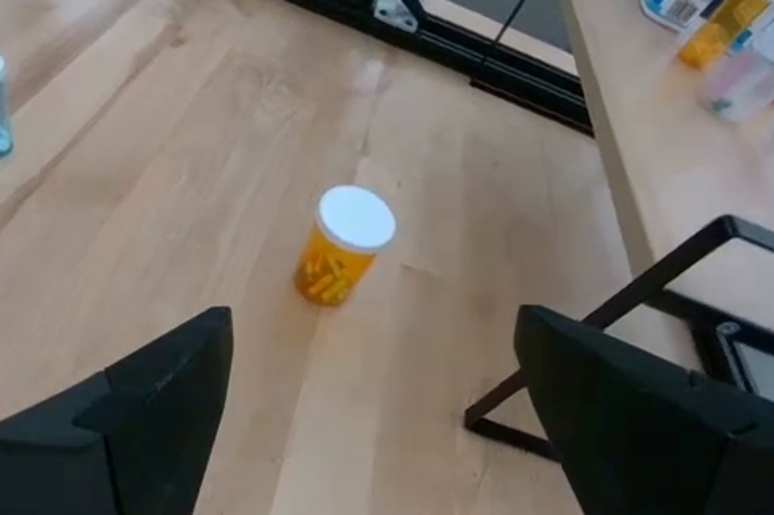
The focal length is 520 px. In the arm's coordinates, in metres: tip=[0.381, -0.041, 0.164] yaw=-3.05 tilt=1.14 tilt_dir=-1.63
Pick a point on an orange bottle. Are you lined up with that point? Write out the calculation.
Orange bottle: pixel (345, 243)
Where the gripper would land if lowered vertically: below the picture
Error right in the picture ~ 0.035 m
Error up in the picture ~ 0.124 m
Picture right, in the arm's axes = (cos(yaw), sin(yaw)) = (cos(-3.05), sin(-3.05)) = (-0.996, -0.091)
Picture up, in the arm's axes = (-sin(yaw), cos(yaw)) = (0.091, -0.996)
Move = error right * picture right + error up * picture up = 0.035 * (-0.996, -0.091) + 0.124 * (0.091, -0.996) = (-0.024, -0.127) m
Goal = tip + move = (0.381, -0.041) + (-0.024, -0.127) = (0.357, -0.168) m
Distance to move = sqrt((-0.024)**2 + (-0.127)**2) = 0.129 m
Lined up (within 0.02 m)? 0.129 >= 0.02, so no
